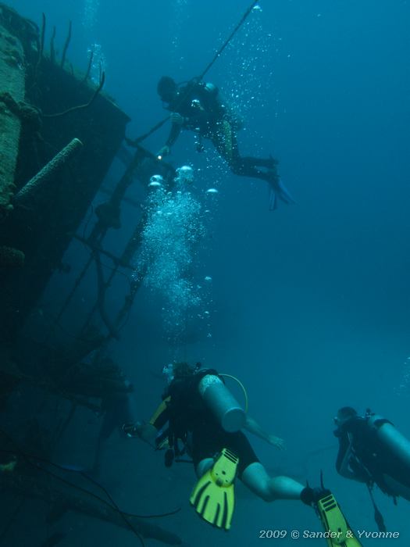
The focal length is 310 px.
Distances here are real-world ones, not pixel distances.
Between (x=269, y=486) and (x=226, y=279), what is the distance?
69.4m

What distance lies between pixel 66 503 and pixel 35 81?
688 cm

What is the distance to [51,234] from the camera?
5.54 m

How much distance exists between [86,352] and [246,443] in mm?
3306

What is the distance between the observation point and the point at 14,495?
22.4 ft

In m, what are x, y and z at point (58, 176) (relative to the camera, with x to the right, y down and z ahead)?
(-1.25, -0.82, 2.63)

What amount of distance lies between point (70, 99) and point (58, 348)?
16.2 ft

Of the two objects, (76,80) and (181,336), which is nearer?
(76,80)

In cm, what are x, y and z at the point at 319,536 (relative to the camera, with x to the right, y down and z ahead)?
(453, 1037, 1214)

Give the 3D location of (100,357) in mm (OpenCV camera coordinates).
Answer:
(-2898, 2325, 8523)

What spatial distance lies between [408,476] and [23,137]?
261 inches

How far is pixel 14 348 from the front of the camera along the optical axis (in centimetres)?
555

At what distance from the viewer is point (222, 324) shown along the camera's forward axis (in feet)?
132

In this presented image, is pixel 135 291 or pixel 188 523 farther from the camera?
pixel 188 523

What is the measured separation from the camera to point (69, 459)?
10.1 meters

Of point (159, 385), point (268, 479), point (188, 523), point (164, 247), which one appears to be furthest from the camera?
point (159, 385)

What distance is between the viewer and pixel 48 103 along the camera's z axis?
5.78m

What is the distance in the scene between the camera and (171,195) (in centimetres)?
1409

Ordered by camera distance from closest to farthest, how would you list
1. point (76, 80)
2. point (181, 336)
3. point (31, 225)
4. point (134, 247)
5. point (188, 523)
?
point (31, 225) → point (76, 80) → point (134, 247) → point (188, 523) → point (181, 336)

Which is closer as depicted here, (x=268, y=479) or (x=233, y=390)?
(x=268, y=479)

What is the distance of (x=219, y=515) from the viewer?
2.68 meters

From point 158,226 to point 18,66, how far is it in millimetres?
9581

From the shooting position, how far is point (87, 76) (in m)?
5.57
